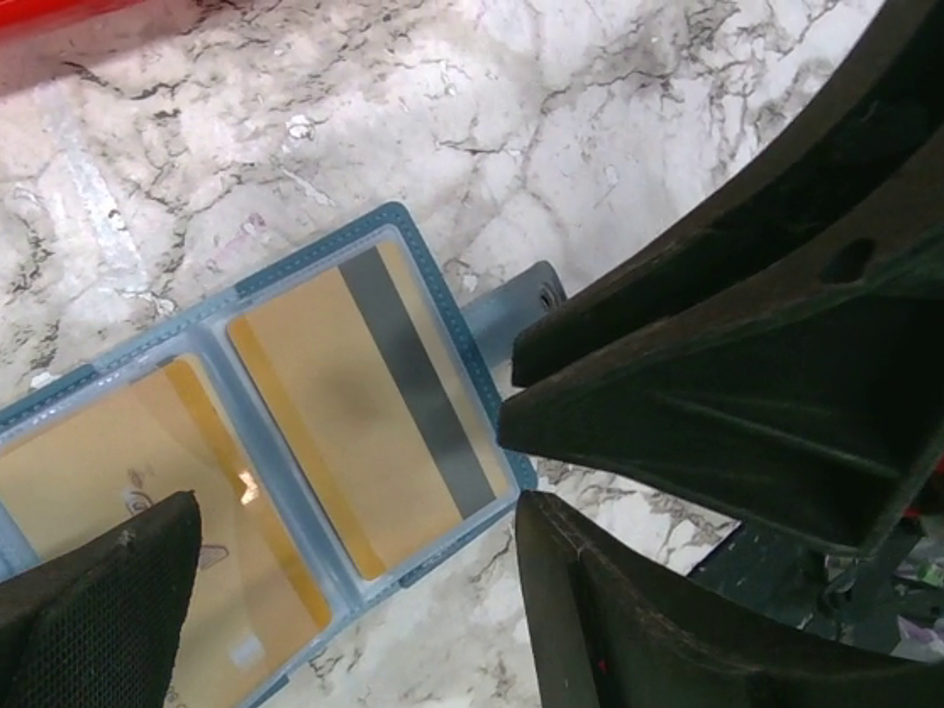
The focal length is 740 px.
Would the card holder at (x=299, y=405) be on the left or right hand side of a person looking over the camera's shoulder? left
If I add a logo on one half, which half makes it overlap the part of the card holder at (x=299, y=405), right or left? left
